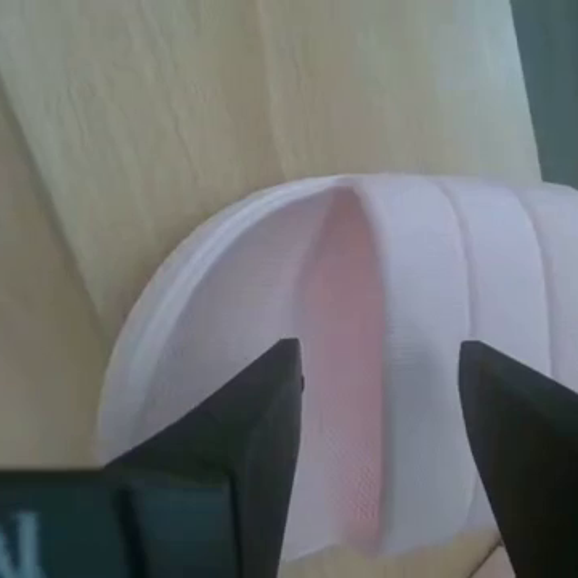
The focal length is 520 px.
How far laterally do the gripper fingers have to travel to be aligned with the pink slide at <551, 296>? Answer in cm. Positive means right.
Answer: 5.0
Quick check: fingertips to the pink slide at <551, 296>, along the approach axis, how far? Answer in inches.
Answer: 1.2
